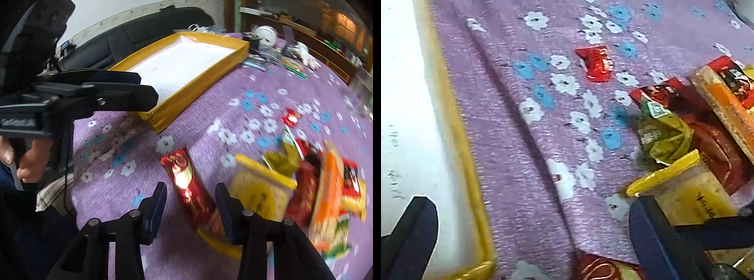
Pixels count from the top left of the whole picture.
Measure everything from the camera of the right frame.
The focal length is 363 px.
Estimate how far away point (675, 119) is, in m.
0.253
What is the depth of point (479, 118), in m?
0.249
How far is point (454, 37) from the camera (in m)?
0.309
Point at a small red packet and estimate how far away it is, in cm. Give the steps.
Position in the image: (597, 63)
Edge pixels: (590, 47), (603, 82)
Apparent size = √((603 - 590)² + (82 - 47)²) = 37 px
True size ≈ 3.4 cm
Distance = focal length × true size / apparent size = 363 × 3.4 / 37 = 33.4 cm
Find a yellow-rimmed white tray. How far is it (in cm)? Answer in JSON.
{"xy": [450, 98], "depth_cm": 19.7}
